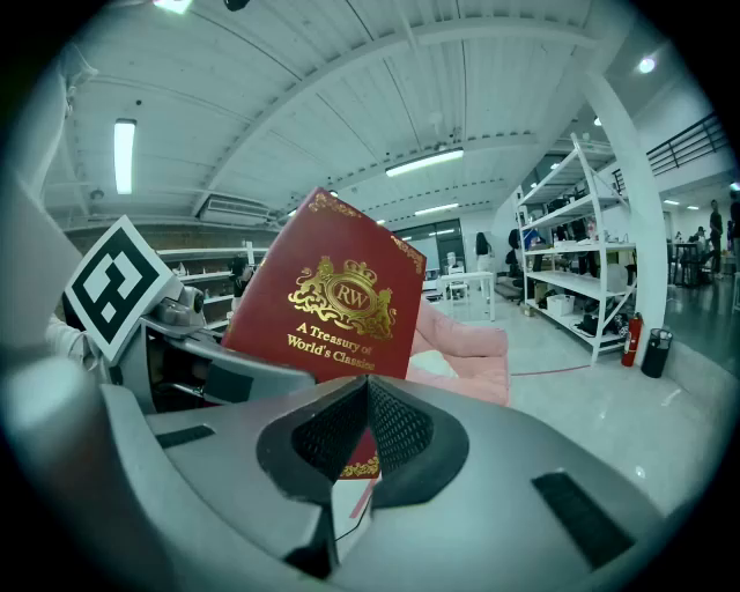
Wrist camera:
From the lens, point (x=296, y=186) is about 102 in away.
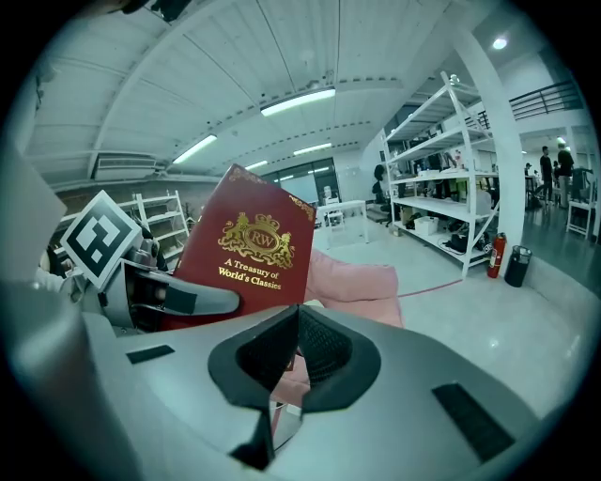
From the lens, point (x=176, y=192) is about 94 in away.
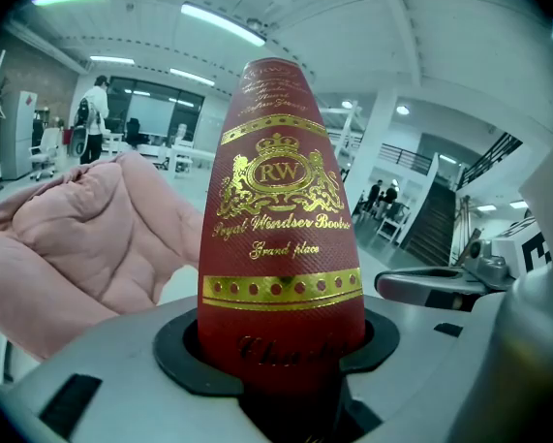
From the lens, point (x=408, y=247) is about 97 in away.
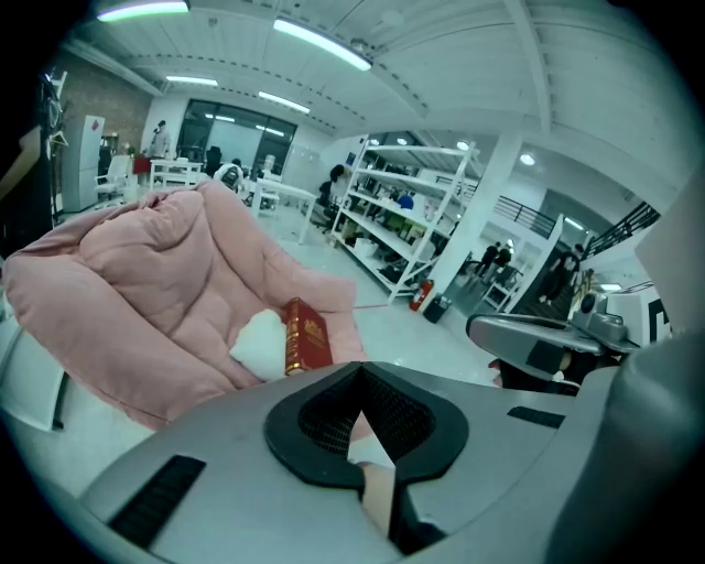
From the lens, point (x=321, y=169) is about 160 in away.
